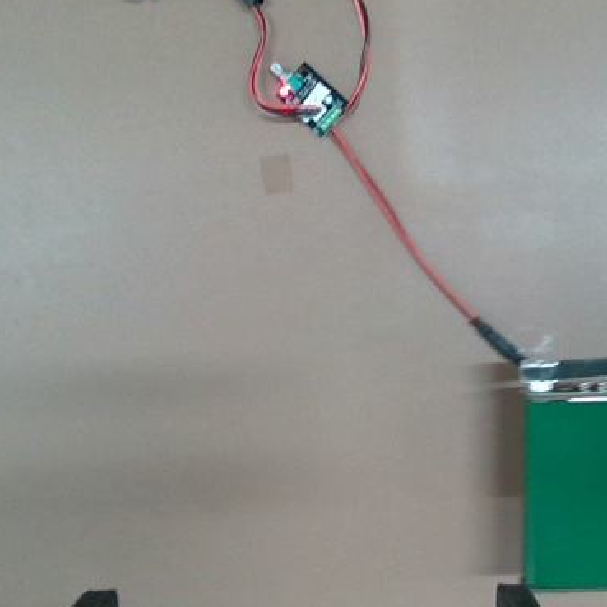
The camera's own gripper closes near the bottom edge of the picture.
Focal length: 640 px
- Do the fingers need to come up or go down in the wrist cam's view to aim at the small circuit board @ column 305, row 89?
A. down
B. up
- B
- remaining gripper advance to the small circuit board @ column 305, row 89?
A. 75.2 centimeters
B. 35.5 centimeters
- B
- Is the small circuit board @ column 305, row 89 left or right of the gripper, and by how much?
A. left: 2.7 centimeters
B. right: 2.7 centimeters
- A
